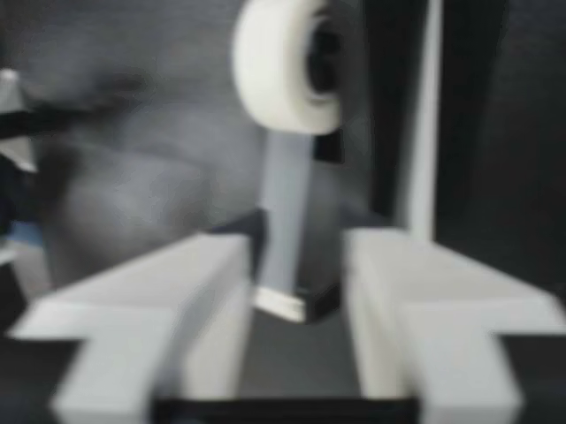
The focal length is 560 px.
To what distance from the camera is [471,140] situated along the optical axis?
0.21 metres

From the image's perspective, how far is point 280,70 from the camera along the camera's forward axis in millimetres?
179

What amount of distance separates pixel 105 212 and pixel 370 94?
24.6cm

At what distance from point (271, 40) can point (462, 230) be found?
10.6 centimetres

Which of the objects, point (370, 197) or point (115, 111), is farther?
point (115, 111)

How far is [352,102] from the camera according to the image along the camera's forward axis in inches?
7.69

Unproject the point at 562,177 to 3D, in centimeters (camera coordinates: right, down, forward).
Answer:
(9.7, -1.4, 19.2)

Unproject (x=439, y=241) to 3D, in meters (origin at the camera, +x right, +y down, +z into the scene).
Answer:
(0.065, 0.009, 0.230)

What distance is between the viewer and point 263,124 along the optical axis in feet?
0.68

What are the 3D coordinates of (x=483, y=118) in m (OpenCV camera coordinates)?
(0.073, -0.037, 0.203)

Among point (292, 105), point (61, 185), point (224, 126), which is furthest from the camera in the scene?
point (61, 185)

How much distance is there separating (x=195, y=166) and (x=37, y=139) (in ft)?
0.56

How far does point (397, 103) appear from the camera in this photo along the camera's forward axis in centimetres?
20.5

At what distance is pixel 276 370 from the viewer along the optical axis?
1.051ft

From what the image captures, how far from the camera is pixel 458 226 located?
22.3 centimetres

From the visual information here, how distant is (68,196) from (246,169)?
7.20 inches

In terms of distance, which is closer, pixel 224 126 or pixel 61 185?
pixel 224 126

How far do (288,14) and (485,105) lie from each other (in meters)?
0.08

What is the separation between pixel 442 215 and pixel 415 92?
5.0cm

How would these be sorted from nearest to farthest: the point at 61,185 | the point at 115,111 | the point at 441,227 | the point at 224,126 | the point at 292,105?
the point at 292,105
the point at 441,227
the point at 224,126
the point at 115,111
the point at 61,185

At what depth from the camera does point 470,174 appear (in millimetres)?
213

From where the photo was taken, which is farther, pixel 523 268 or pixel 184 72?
pixel 184 72

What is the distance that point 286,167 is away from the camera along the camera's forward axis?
0.21 m
